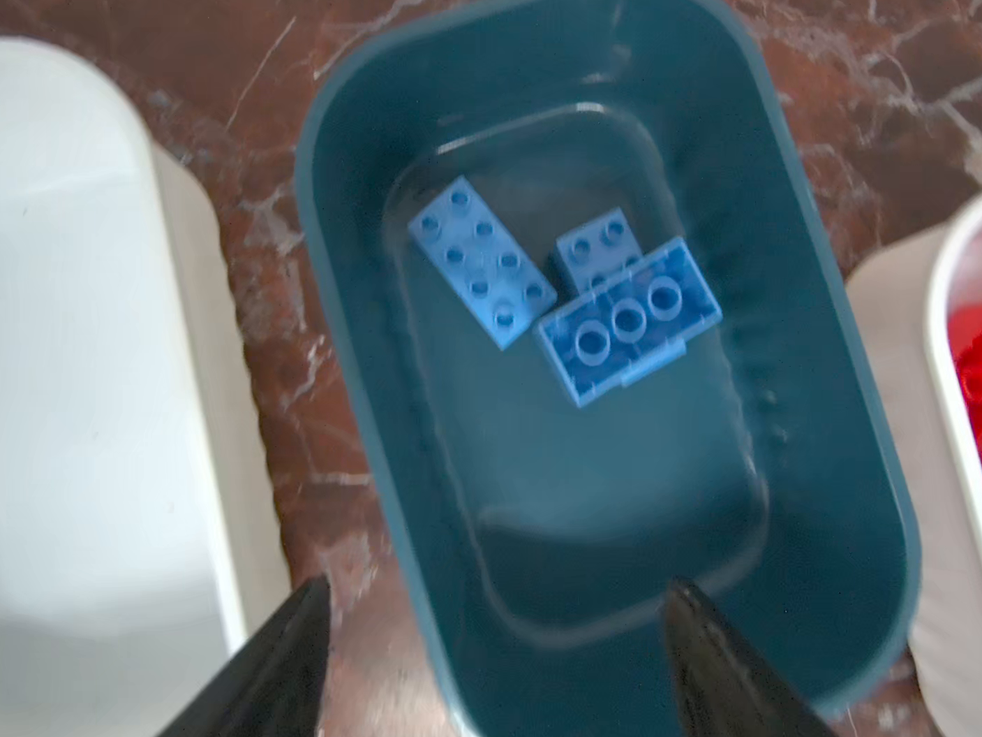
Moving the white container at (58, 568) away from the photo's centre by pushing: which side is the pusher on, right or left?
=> Right.
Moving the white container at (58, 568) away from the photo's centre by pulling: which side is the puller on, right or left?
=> Left.
